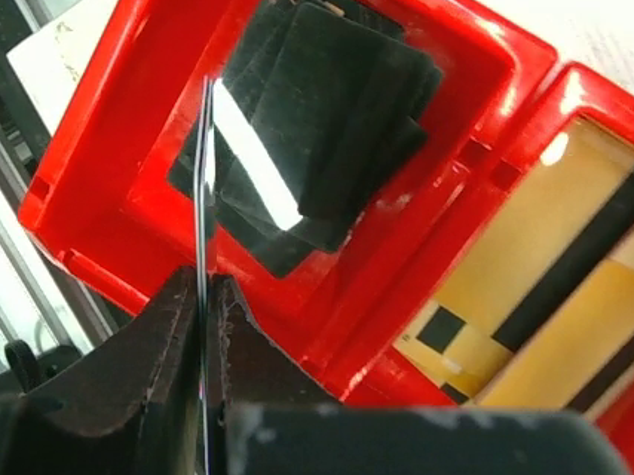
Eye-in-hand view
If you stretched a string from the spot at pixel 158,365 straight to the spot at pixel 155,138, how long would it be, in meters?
0.205 m
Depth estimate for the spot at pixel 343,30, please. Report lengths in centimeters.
22.1 cm
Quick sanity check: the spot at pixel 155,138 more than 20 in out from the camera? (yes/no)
No
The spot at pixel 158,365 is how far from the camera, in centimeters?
8.8 cm
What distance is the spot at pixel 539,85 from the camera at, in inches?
7.3 in
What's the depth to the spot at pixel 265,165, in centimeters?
24.1 cm
